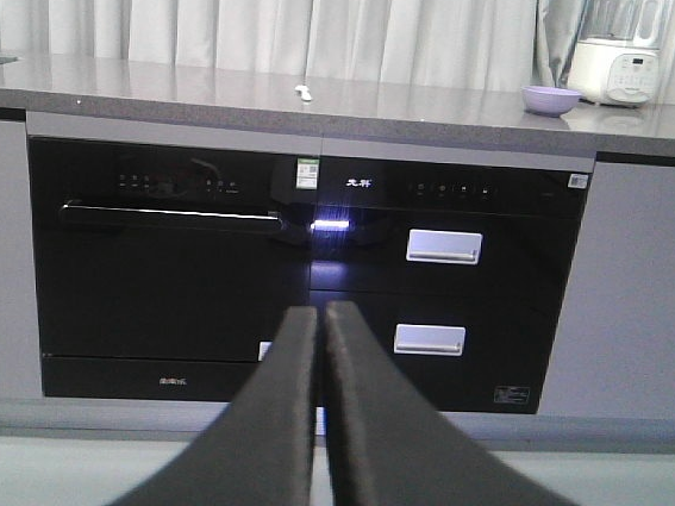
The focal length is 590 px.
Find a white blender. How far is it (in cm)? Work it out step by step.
Pixel: (617, 64)
Edges: (579, 32), (661, 43)
Apparent size = √((661 - 579)² + (43 - 32)²) = 83 px
Actual size ≈ 22.7 cm
Depth = focal length · actual size / apparent size = 590 · 22.7 / 83 = 161.4 cm
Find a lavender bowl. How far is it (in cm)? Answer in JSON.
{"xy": [552, 101], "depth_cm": 134.8}
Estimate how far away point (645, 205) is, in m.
1.252
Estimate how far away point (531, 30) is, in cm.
177.1
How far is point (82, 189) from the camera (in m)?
1.205
